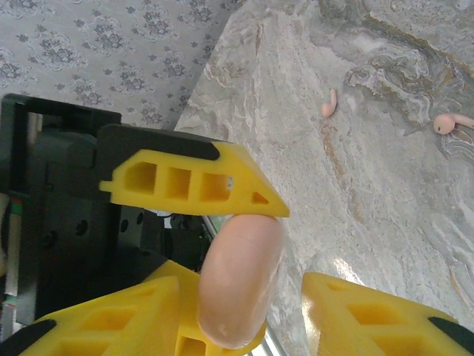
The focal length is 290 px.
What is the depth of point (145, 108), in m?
0.61
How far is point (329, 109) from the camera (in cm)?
32.1
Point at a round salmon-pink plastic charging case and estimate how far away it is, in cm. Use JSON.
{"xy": [237, 274], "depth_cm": 8.3}
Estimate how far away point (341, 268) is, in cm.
28.5
